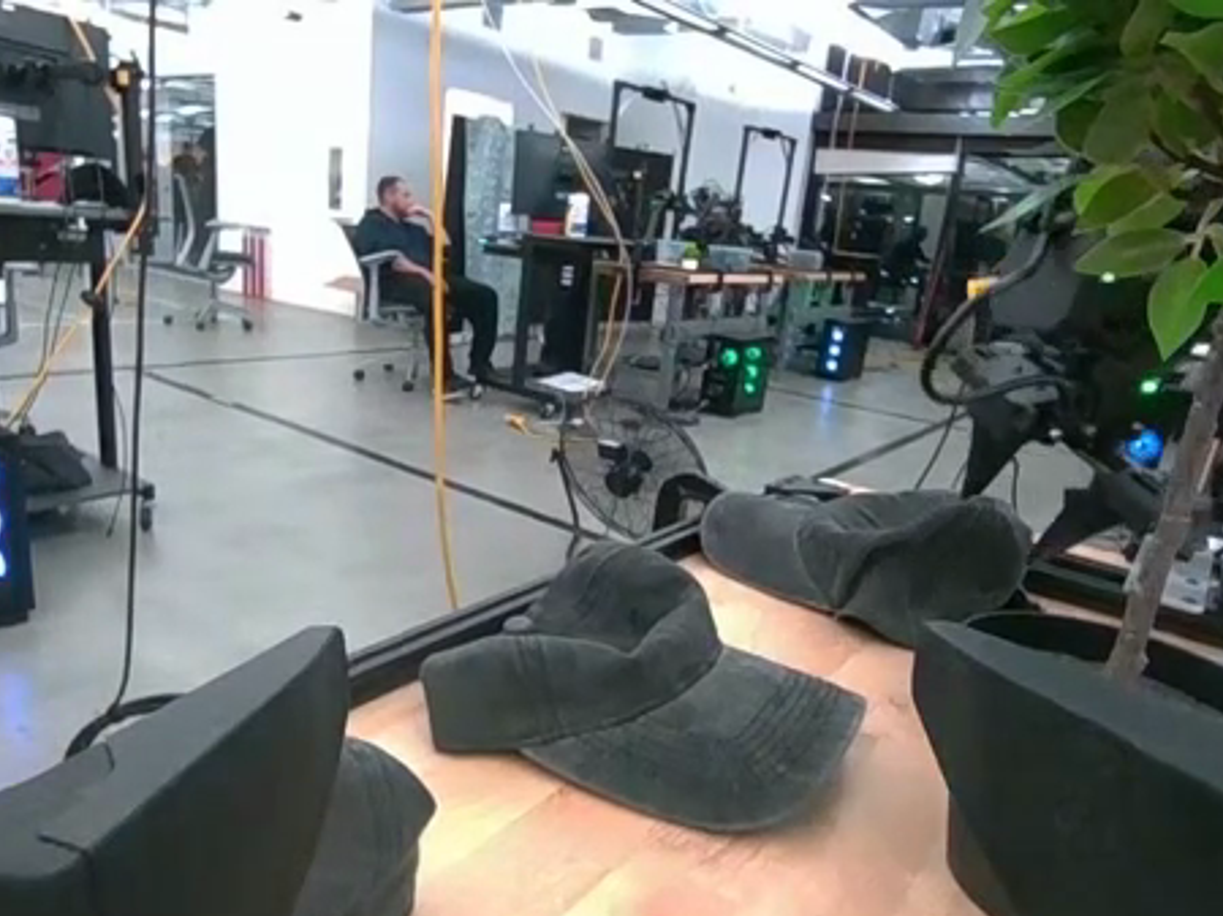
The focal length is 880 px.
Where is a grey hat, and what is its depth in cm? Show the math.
Location: (898, 558)
Edges: (718, 569), (1023, 569)
Apparent size = 1023 - 718 = 305 px
Physical size ≈ 20.0 cm
Distance = focal length × physical size / apparent size = 880 × 20.0 / 305 = 57.7 cm
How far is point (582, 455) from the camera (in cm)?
297.6
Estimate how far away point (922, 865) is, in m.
0.349
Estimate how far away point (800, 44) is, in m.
5.204
